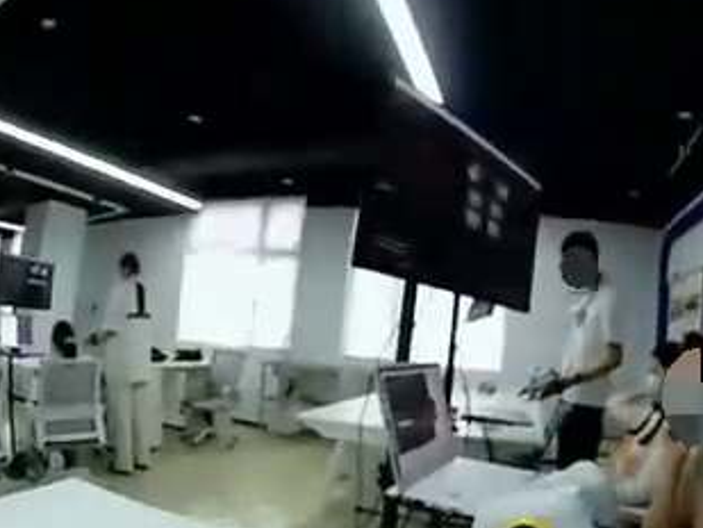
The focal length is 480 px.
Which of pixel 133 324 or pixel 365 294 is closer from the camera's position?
pixel 133 324

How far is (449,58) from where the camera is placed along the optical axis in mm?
2763

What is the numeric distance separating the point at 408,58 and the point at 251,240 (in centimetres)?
366.7

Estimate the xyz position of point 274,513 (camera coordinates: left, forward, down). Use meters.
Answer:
(0.573, 2.761, 1.513)

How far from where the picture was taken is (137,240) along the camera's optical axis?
608.5cm

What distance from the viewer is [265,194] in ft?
18.837

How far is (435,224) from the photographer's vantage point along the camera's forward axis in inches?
35.50

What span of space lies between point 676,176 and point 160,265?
225.91 inches

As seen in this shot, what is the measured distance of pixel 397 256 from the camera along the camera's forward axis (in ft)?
2.743

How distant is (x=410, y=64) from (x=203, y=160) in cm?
307.4

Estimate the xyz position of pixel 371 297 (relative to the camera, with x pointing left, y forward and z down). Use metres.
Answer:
(-0.215, 5.054, 0.343)

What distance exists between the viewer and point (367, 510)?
2.865 metres

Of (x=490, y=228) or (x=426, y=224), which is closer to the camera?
(x=426, y=224)

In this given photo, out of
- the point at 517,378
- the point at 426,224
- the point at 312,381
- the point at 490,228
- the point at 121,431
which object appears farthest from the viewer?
the point at 312,381

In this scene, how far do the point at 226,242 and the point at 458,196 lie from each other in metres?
5.052

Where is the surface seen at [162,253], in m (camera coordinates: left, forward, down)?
(2.455, 5.910, -0.231)

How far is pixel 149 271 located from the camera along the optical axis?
5898 millimetres

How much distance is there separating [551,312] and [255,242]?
11.040ft

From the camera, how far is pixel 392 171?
827mm

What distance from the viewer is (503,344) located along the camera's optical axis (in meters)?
4.374

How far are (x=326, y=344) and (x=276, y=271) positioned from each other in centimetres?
103.0

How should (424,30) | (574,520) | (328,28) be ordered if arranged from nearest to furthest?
1. (574,520)
2. (424,30)
3. (328,28)

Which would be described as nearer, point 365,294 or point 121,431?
point 121,431
